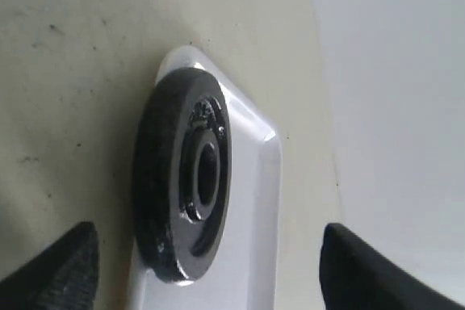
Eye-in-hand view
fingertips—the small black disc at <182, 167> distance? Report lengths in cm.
The gap is 4.0cm.
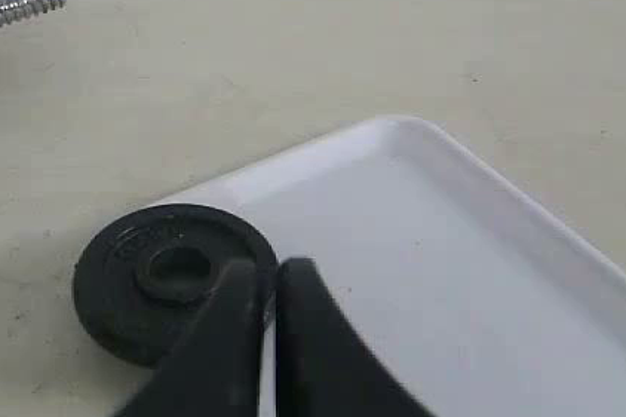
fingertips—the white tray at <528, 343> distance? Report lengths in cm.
The gap is 23.2cm.
